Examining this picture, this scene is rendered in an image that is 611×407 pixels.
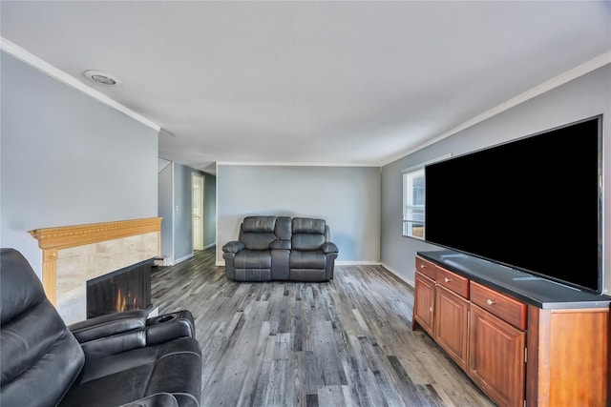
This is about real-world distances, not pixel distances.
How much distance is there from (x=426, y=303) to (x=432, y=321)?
169mm

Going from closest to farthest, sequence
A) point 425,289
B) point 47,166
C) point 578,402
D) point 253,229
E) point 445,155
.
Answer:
1. point 578,402
2. point 47,166
3. point 425,289
4. point 445,155
5. point 253,229

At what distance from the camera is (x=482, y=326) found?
162 cm

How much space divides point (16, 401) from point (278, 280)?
3.45 meters

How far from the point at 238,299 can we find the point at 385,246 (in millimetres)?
3124

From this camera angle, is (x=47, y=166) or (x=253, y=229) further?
(x=253, y=229)

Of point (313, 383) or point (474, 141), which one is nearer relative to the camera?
point (313, 383)

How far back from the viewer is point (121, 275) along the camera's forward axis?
7.66 ft

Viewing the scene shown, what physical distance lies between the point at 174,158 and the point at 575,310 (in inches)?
221

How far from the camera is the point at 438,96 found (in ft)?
6.54

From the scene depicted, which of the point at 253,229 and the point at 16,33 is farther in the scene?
the point at 253,229

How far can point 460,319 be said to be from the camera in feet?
6.00

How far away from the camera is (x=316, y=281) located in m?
4.16

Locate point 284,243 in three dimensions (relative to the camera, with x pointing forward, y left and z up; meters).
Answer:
(4.46, 0.38, -0.74)

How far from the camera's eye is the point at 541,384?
1.26 metres

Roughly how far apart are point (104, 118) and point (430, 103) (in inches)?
112

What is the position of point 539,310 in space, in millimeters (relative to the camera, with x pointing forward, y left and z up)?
(1251, -1216, -555)

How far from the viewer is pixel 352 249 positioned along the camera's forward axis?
5.28m

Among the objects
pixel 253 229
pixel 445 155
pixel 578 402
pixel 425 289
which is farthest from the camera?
pixel 253 229

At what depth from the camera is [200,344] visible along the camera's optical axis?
89.0 inches

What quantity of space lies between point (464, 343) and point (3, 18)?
3346mm

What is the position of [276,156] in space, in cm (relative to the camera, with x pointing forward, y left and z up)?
(456, 55, 88)

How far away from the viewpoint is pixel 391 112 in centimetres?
234
